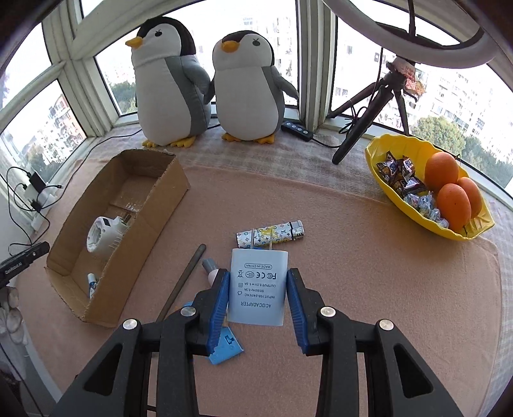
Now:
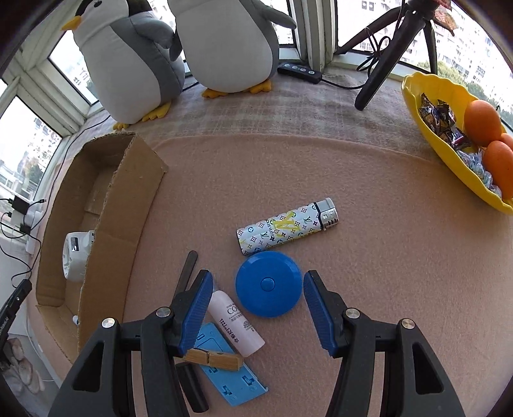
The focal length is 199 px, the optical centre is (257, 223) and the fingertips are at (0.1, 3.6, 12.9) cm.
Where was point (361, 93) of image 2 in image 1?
[338, 151]
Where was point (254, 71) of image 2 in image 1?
[263, 125]
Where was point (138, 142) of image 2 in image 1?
[176, 162]
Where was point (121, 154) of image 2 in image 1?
[160, 167]
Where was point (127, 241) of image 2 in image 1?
[153, 231]
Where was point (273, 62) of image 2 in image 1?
[278, 120]
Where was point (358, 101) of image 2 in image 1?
[335, 157]
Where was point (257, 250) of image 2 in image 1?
[249, 246]
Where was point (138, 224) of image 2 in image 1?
[162, 221]
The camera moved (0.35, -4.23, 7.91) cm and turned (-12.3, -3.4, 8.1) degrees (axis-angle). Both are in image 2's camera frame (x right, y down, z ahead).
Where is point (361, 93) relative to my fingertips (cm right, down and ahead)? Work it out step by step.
Same point in image 1: (338, 151)
Lens distortion: too large to triangulate
Depth ≈ 17.3 cm
Right of the camera ≈ 12.3 cm
Down from the camera ≈ -15.3 cm
From the fingertips = (right, down, depth) - fingertips = (12.3, -15.3, 17.3) - (0.1, 3.6, 12.9) = (12.2, -18.9, 4.4) cm
Would closing now pinch that exact spot? no
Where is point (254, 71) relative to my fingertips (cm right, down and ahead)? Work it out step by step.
Same point in image 1: (263, 125)
Lens distortion: too large to triangulate
Depth ≈ 19.5 cm
Right of the camera ≈ -0.4 cm
Down from the camera ≈ -18.9 cm
From the fingertips = (right, down, depth) - fingertips = (-0.4, -18.9, 19.5) - (0.1, 3.6, 12.9) = (-0.5, -22.5, 6.6) cm
Would closing now pinch that exact spot? no
